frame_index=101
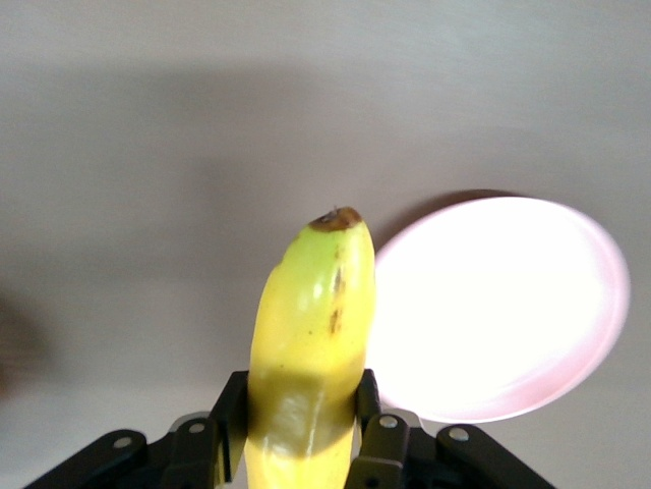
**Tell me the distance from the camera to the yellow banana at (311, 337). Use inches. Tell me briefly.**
Depth: 4.6 in.

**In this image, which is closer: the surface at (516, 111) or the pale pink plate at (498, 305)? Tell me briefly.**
The closer one is the surface at (516, 111).

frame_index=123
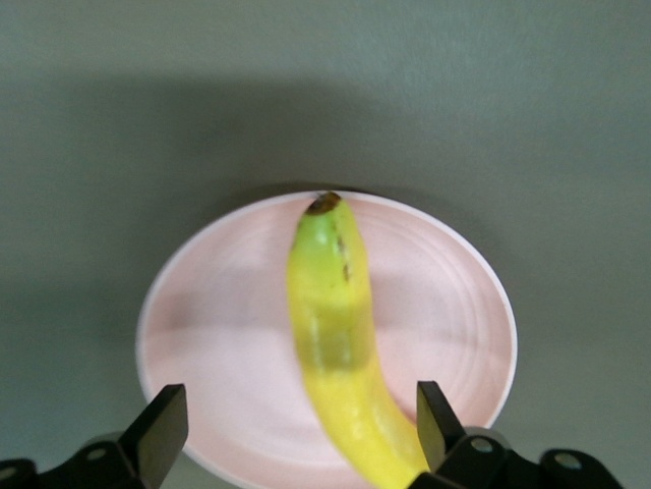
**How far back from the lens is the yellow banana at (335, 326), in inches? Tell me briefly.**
It's 7.0 in away.

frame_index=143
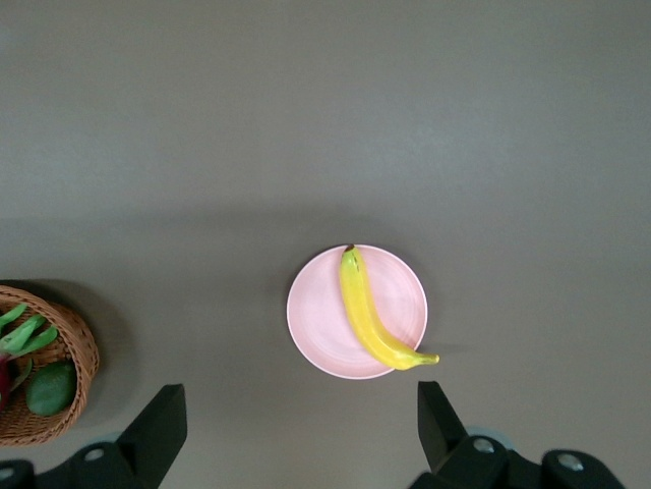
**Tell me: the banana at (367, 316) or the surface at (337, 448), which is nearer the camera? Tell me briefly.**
The banana at (367, 316) sits closer.

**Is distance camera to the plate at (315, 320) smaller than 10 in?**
no

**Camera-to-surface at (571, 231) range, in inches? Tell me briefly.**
It's 21.2 in away.

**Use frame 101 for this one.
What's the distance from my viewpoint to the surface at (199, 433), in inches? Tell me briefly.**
The surface at (199, 433) sits about 4.4 in away.

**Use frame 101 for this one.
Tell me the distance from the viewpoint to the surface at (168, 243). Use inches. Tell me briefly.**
11.4 in from the camera.

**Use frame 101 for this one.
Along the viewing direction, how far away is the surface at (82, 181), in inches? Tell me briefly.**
10.6 in or so.

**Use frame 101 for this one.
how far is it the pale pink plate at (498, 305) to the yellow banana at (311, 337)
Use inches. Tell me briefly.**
Around 9.1 in, point to point.

